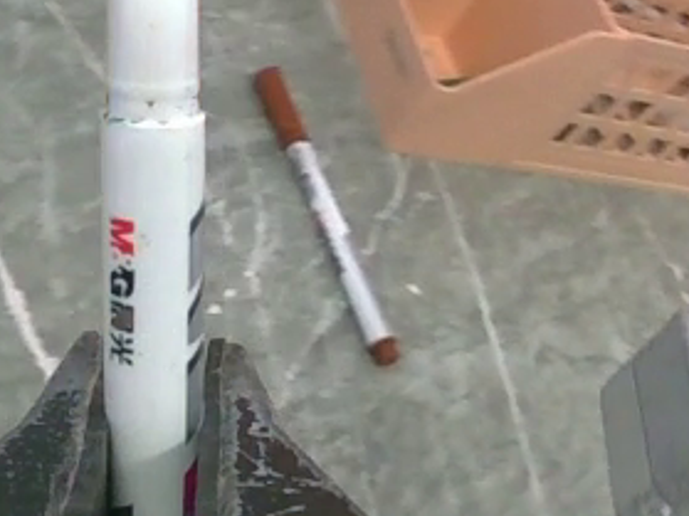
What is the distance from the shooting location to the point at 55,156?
1.251 feet

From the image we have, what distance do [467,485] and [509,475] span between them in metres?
0.021

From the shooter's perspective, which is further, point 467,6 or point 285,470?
point 467,6

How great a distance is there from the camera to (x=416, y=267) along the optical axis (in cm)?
44.5

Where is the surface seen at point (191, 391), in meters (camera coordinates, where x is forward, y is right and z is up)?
(0.106, -0.015, -0.013)

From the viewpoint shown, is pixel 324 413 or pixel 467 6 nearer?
pixel 324 413

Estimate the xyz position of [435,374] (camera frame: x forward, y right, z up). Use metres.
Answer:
(0.417, 0.034, -0.044)

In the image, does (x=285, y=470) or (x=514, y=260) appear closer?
(x=285, y=470)

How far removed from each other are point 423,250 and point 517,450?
0.297 ft

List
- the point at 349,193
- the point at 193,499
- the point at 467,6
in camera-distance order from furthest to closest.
the point at 467,6, the point at 349,193, the point at 193,499

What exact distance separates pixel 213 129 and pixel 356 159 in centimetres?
6.8

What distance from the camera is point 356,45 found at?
50.2 centimetres

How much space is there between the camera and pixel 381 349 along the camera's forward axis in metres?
0.400

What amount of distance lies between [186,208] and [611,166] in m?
0.466

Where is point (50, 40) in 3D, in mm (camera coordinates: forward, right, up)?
(414, -118, 87)

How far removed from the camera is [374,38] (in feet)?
1.613

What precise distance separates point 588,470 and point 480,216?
12.1 centimetres

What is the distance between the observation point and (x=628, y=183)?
1.829 feet

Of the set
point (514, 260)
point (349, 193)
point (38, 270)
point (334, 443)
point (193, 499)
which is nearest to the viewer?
point (193, 499)

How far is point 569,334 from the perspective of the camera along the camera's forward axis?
0.469 metres

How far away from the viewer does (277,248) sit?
1.351ft

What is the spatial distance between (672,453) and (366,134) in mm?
325

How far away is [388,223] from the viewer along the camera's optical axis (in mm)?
452
